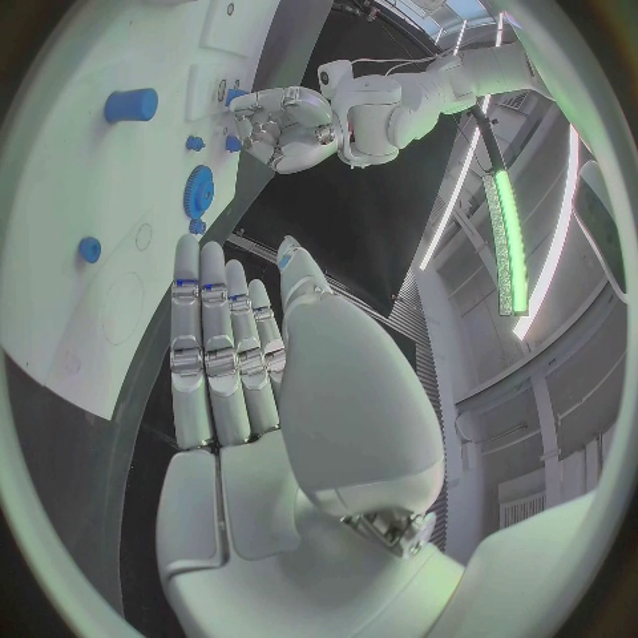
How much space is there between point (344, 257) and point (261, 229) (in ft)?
1.926

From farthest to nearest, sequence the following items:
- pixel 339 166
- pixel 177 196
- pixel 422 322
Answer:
1. pixel 422 322
2. pixel 339 166
3. pixel 177 196

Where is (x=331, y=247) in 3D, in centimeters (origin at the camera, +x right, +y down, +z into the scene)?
(13.0, -38.6, 118.1)

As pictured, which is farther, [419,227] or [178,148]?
[419,227]

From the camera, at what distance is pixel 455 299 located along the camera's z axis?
92.37 inches

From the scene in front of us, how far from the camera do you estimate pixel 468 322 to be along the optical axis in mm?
2050

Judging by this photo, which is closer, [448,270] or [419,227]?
[419,227]

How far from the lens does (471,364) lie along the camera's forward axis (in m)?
1.761

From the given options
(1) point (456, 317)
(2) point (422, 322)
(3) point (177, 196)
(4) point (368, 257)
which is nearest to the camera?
(3) point (177, 196)

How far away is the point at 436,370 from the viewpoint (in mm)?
1415

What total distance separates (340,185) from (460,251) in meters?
2.781

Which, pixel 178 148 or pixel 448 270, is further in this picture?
pixel 448 270

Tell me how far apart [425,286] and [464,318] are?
2.785ft

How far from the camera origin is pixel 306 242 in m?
1.152

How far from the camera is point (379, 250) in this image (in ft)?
3.934

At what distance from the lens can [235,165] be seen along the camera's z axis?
299mm

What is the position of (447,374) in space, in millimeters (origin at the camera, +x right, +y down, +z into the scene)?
(1343, 441, 1466)

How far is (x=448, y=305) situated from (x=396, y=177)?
6.404 feet

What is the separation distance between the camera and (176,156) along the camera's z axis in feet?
0.436

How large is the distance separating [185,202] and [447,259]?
11.963 feet

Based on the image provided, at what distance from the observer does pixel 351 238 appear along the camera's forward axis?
3.801 ft

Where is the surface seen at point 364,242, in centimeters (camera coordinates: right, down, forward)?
(36.3, -42.3, 117.3)

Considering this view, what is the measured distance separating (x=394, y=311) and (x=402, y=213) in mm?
705
